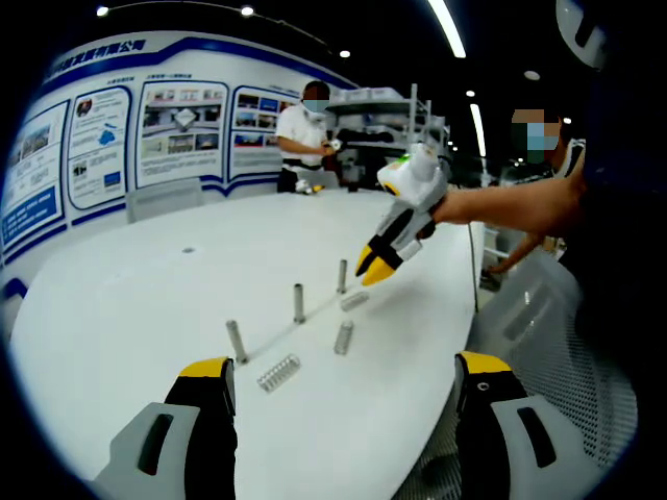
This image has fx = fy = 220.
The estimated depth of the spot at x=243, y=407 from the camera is 16 cm.
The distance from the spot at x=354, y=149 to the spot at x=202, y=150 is 187 cm.
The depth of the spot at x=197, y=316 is 27 cm.
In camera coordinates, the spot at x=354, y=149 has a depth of 267 cm.
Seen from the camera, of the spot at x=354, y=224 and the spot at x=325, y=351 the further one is the spot at x=354, y=224.
